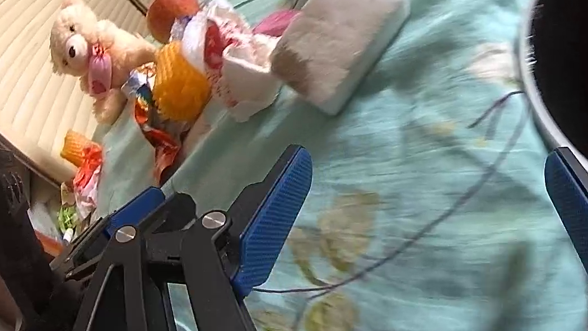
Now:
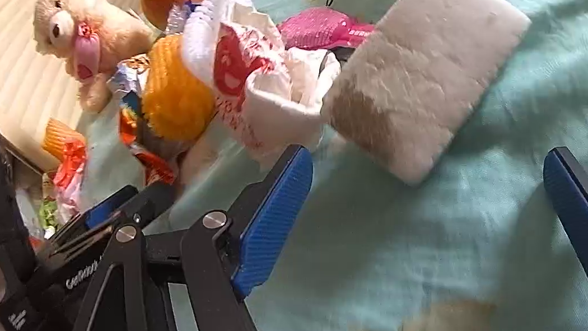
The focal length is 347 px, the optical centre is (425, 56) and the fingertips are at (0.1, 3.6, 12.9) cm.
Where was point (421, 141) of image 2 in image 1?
[327, 78]
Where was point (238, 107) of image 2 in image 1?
[219, 75]
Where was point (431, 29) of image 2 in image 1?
[334, 7]
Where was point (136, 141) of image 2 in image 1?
[148, 123]
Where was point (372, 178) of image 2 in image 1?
[309, 116]
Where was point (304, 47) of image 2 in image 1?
[267, 35]
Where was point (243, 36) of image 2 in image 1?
[222, 25]
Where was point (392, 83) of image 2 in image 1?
[310, 43]
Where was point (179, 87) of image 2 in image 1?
[181, 77]
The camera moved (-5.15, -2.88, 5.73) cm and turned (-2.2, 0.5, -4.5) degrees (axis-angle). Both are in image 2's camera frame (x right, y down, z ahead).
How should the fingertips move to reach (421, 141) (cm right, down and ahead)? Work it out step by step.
Match in image 1: (327, 78)
Lens distortion: small
Corrected for the turn = (327, 78) rotated by (2.2, -0.5, 4.5) degrees = (323, 57)
Shift in x = 323 − 421 = -98 px
Pixels from centre = 323 − 425 = -102 px
Depth = (focal length × move right − pixels from centre × move ahead) ÷ shift = (347 × (-5.15) − (-102) × 5.73) ÷ (-98) = (-1787.05 − (-584.46)) ÷ (-98) = -1202.59 ÷ (-98) = 12.3 cm
Right of the camera = (x − centre x) × depth ÷ focal length = (421 − 425) × 12.3 ÷ 347 = -0.1 cm
Down from the camera = (y − centre y) × depth ÷ focal length = (141 − 56) × 12.3 ÷ 347 = 3.0 cm
From the fingertips = (right, down, depth) − fingertips = (-0.1, 3.0, 12.3) − (0.1, 3.6, 12.9) = (-0.2, -0.6, -0.6) cm
Between the fingers? yes
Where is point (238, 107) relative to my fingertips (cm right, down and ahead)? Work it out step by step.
Match in image 1: (219, 75)
Lens distortion: too large to triangulate
Depth ≈ 13.5 cm
Right of the camera ≈ -8.2 cm
Down from the camera ≈ 2.2 cm
From the fingertips = (right, down, depth) − fingertips = (-8.2, 2.2, 13.5) − (0.1, 3.6, 12.9) = (-8.3, -1.4, 0.6) cm
Between the fingers? no
